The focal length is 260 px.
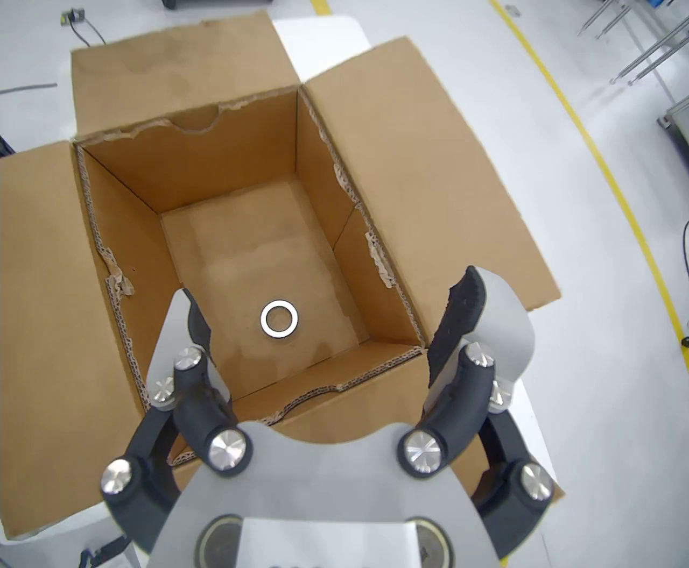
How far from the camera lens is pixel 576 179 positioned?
55.21 inches

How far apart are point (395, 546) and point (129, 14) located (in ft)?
6.197

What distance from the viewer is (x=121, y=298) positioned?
20.7cm

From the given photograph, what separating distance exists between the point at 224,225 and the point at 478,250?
0.331m

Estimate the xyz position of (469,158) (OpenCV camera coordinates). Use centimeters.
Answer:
(12.4, -10.5, 23.2)

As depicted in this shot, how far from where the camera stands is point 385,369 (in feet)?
0.716

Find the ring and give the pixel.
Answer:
(278, 319)

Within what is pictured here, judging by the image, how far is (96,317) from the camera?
7.49 inches

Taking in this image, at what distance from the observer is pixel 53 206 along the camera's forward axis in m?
0.201

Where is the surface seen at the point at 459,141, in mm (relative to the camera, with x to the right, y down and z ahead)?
(117, -123, 235)

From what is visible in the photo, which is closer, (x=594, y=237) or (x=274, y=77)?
(x=274, y=77)

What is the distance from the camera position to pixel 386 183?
24.2 cm

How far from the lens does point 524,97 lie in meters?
1.508

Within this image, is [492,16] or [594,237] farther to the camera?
[492,16]

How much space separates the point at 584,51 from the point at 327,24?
2.780 meters

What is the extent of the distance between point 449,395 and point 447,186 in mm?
210

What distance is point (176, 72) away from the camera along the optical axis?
0.252m
